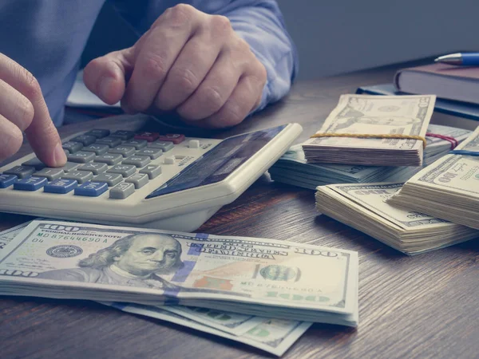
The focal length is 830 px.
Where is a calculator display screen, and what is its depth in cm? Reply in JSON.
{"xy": [218, 161], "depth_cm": 47.6}
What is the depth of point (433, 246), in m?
0.430
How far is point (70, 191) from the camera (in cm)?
46.3
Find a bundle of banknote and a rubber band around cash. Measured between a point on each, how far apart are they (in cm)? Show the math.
Bundle of banknote: at (362, 174), depth: about 49.6 cm
Rubber band around cash: at (372, 136), depth: about 52.8 cm
Offset in the image plane: about 2.7 cm
Depth offset = 52.8 - 49.6 = 3.2 cm
Straight-line distance = sqrt(offset in the image plane^2 + depth offset^2) = sqrt(2.7^2 + 3.2^2) = 4.2 cm
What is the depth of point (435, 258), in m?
0.421
